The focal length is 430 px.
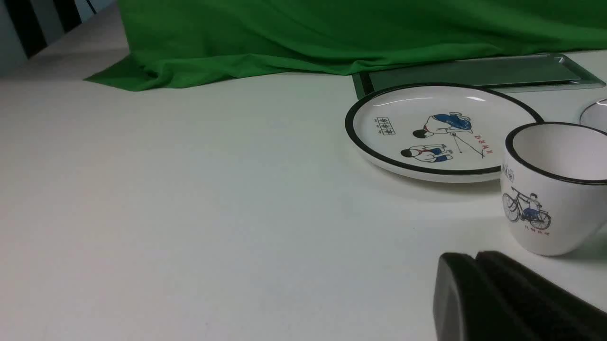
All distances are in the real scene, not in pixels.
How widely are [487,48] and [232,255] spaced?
1.568 feet

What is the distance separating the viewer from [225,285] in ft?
0.97

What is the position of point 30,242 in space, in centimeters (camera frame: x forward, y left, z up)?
(34.8, 22.2, -5.4)

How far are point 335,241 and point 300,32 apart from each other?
0.37m

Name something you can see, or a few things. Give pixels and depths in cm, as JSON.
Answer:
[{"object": "black-rimmed white cup", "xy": [555, 190], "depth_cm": 25.5}]

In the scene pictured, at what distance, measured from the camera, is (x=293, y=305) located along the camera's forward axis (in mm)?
278

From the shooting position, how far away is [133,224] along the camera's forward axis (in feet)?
1.17

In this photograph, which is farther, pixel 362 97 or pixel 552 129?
pixel 362 97

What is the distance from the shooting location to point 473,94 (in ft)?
1.56

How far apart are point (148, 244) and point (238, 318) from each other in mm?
108

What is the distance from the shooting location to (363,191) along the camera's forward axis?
374 mm

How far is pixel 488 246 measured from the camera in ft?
1.02

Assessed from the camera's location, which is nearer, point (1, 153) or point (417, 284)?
point (417, 284)

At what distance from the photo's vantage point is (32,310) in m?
0.29

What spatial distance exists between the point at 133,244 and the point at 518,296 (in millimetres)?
304

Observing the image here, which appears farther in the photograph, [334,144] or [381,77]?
[381,77]

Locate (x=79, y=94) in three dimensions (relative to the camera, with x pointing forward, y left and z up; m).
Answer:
(0.597, 0.312, 0.113)

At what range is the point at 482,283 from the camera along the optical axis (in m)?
0.10
